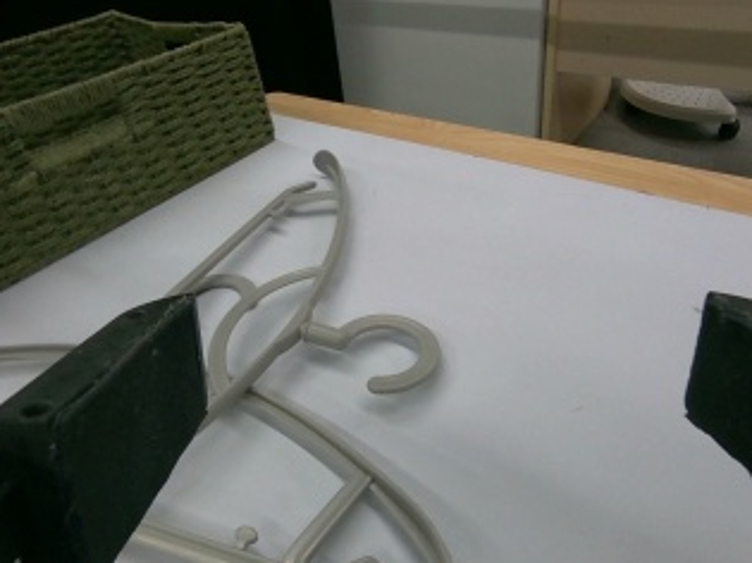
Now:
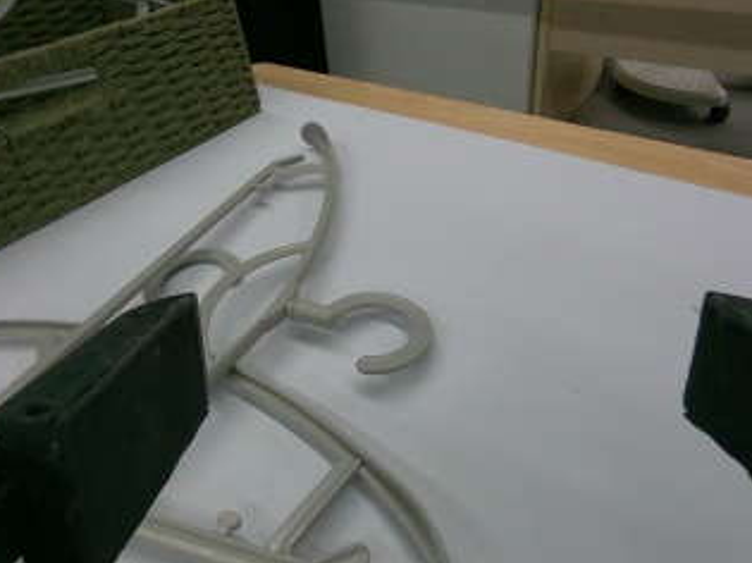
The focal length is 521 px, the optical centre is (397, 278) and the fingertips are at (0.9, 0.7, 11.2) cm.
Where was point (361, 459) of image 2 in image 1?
[372, 476]
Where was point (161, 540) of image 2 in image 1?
[182, 553]
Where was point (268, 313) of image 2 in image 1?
[282, 336]
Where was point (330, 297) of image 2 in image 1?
[342, 319]
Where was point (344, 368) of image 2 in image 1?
[356, 388]
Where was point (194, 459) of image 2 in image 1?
[212, 477]
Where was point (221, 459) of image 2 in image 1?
[238, 476]
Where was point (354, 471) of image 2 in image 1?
[365, 487]
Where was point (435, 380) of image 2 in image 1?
[444, 399]
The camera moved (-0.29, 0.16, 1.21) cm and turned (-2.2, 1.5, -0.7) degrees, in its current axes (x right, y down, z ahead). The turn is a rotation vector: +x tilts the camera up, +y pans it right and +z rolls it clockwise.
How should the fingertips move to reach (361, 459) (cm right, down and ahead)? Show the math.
Match in image 1: (372, 476)
Lens distortion: small
Corrected for the turn = (372, 476) rotated by (2.2, -1.5, 0.7) degrees = (356, 453)
Disparity in y = 453 - 459 = -6 px, too small to triangulate
Depth ≈ 23.1 cm
Right of the camera = (x - centre x) · depth / focal length = (361 - 397) · 23.1 / 521 = -1.6 cm
Down from the camera = (y - centre y) · depth / focal length = (459 - 278) · 23.1 / 521 = 8.0 cm
From the fingertips = (right, down, depth) - fingertips = (-1.6, 8.0, 23.1) - (0.9, 0.7, 11.2) = (-2.5, 7.3, 11.9) cm
Between the fingers? no
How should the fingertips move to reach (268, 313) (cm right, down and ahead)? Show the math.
Match in image 1: (282, 336)
Lens distortion: small
Corrected for the turn = (282, 336) rotated by (2.2, -1.5, 0.7) degrees = (267, 315)
Disparity in y = 315 - 313 = 2 px, too small to triangulate
Depth ≈ 29.3 cm
Right of the camera = (x - centre x) · depth / focal length = (268 - 397) · 29.3 / 521 = -7.3 cm
Down from the camera = (y - centre y) · depth / focal length = (313 - 278) · 29.3 / 521 = 2.0 cm
From the fingertips = (right, down, depth) - fingertips = (-7.3, 2.0, 29.3) - (0.9, 0.7, 11.2) = (-8.2, 1.3, 18.1) cm
Between the fingers? no
